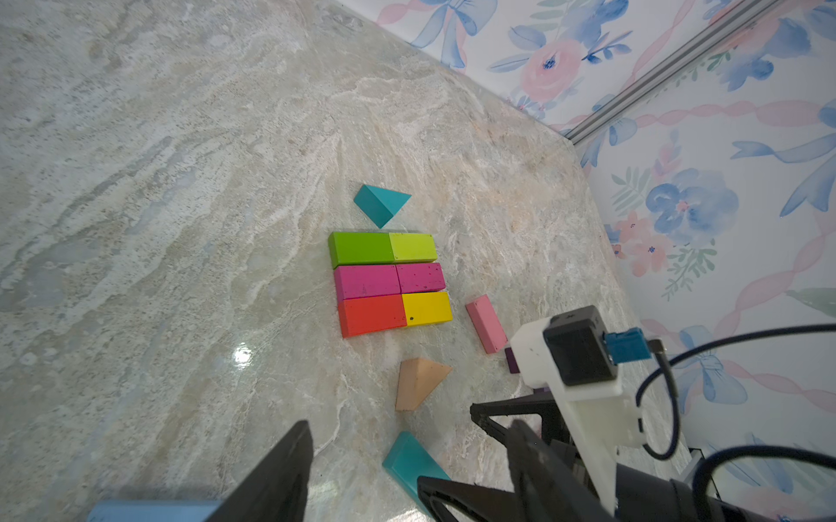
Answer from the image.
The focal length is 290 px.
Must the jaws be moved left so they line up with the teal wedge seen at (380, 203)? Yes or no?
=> Yes
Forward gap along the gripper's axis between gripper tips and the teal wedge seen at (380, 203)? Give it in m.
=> 0.227
